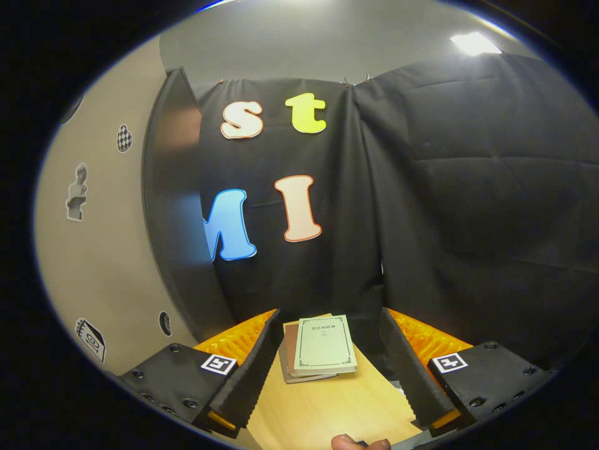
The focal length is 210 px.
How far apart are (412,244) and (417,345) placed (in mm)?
709

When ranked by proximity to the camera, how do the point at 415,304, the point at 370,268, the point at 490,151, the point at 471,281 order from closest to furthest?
1. the point at 490,151
2. the point at 471,281
3. the point at 415,304
4. the point at 370,268

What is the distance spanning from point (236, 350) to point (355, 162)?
2.928 feet

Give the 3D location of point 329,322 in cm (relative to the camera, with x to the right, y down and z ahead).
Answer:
(8.9, 36.3, 58.1)

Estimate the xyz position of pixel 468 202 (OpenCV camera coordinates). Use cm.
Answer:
(53.0, -8.9, 46.1)

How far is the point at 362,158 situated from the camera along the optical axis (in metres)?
0.828

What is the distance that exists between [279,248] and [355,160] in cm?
55.0

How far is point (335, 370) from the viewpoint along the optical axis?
382 millimetres

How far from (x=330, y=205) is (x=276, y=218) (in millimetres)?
244

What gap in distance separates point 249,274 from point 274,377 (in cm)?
48.0

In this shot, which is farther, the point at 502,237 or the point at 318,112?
the point at 318,112

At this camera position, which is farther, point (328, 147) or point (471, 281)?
point (328, 147)

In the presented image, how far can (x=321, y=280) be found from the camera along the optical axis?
2.888ft

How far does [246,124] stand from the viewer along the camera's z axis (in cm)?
75.1

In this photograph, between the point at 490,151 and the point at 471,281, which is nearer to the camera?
the point at 490,151

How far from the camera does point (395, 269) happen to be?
727 mm

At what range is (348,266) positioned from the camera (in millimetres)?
870

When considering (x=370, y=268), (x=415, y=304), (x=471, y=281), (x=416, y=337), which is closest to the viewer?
(x=416, y=337)

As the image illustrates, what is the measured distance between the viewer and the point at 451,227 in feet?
1.743

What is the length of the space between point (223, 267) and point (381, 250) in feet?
2.187

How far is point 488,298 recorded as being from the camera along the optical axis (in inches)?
15.25

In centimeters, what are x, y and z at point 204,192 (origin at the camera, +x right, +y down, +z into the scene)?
(-37.7, -14.5, 71.8)

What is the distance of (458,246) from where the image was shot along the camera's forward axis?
1.675ft
